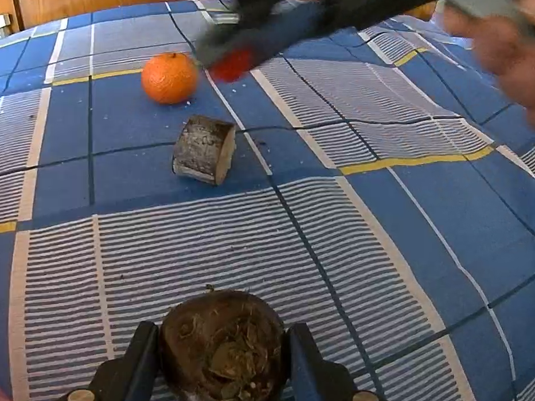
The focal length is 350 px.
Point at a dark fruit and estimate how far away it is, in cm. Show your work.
Position in the image: (222, 340)
Edges: (160, 359), (286, 355)
Span in the image = sqrt((286 - 160)^2 + (359 - 355)^2) = 126 px
Real span ≈ 3.9 cm
Distance = focal length * real span / span in the image = 350 * 3.9 / 126 = 10.8 cm
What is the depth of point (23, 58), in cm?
28.8
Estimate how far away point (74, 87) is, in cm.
24.7
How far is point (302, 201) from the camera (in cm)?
17.9
